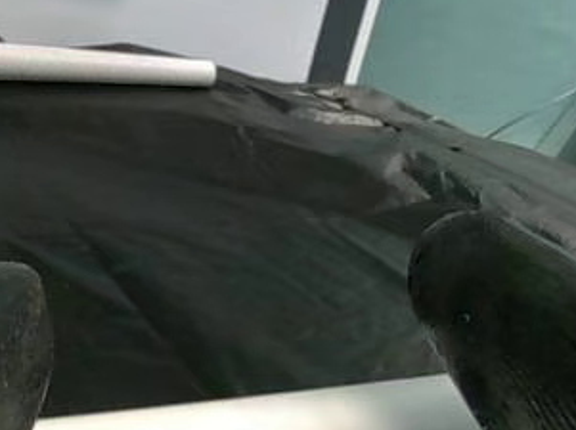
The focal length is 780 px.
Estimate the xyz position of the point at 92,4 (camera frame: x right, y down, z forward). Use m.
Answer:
(-0.210, -0.229, 0.810)

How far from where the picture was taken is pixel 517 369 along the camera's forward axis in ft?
0.271

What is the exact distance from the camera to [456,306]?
96 mm

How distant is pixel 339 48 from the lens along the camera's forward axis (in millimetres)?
962

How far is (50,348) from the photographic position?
3.83 inches

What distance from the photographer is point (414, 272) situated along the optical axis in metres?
0.107

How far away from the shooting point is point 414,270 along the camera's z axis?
10.7 cm

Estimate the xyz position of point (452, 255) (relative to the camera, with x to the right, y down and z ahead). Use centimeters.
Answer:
(2.0, 0.5, 9.9)

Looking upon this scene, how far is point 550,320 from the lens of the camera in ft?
0.264

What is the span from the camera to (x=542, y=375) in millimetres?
79

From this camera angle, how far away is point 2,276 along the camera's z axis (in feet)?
0.293
